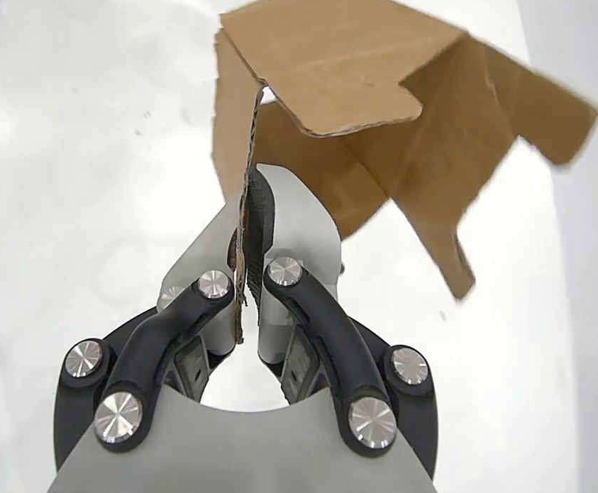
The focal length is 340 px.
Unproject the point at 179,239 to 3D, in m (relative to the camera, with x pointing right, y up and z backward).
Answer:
(-0.117, 0.005, -0.311)

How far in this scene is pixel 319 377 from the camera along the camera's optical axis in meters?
0.075

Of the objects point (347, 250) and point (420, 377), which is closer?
point (420, 377)

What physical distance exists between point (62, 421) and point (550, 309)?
44.2cm

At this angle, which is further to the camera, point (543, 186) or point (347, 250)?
point (543, 186)

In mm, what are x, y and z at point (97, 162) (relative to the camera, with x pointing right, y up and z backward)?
(-195, 77, -295)

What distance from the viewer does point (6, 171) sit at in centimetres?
27.9

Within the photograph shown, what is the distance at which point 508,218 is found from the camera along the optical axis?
376 mm

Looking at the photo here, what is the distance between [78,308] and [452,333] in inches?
13.87

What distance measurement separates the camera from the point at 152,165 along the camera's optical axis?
30.5cm

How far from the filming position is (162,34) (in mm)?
305

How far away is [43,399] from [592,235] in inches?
61.20

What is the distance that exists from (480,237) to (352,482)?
0.358 meters

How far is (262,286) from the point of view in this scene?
84 millimetres

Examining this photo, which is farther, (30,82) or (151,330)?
(30,82)

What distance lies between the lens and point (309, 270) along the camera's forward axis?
0.289ft

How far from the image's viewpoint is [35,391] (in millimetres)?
288
